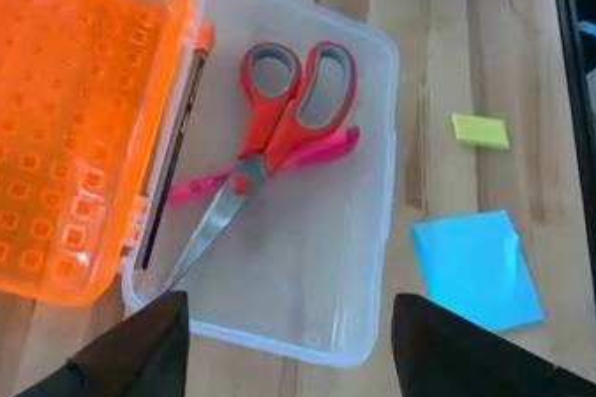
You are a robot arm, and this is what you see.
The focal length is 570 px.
Query: Which side should I shove the thin pencil @ (177, 140) from, left or right, so it slides out of the frame across the more distant side edge?
Result: Left
Query: Which edge should a side-to-side scan start from, left or right, if the thin pencil @ (177, 140) is meant to come ahead of the pink pen @ (328, 149)?
Result: Left
